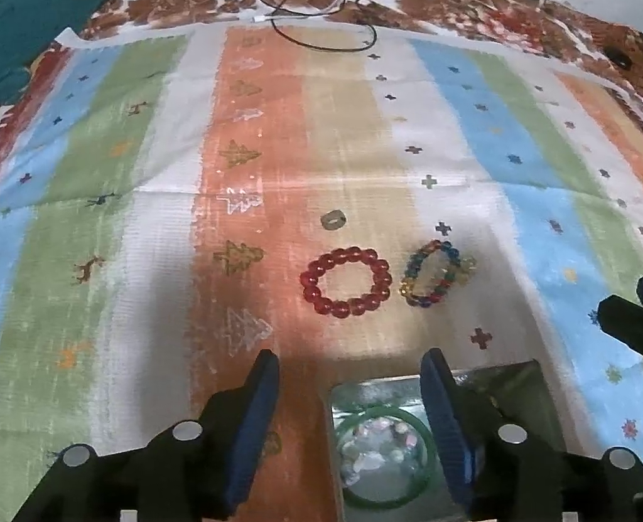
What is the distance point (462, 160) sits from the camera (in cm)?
41.2

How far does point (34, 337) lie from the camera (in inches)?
9.75

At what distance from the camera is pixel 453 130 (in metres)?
0.448

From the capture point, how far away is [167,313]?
0.897ft

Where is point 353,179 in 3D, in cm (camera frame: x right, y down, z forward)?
(3.1, -8.1, 37.7)

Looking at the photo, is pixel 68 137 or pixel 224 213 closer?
pixel 224 213

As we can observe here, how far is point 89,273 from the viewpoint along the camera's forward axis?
0.942 feet

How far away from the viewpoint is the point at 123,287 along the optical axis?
28.2 cm

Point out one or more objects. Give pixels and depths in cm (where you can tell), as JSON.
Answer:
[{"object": "multicoloured bead bracelet", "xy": [429, 273]}, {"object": "green bangle", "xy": [385, 497]}, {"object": "small dark ring", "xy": [333, 220]}, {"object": "small metal tin", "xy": [505, 386], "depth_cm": 21.6}, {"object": "red bead bracelet", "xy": [346, 282]}]

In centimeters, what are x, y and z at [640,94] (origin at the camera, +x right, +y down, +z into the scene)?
(85.8, -46.5, 70.9)

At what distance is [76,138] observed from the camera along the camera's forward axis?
0.385 meters

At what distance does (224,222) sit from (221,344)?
11.5cm

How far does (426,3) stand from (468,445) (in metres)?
0.901

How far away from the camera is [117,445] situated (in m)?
0.212

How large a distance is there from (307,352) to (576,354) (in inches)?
9.27

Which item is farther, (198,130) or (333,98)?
(333,98)

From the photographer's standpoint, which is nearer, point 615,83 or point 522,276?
point 522,276

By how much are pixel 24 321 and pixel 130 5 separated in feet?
2.272
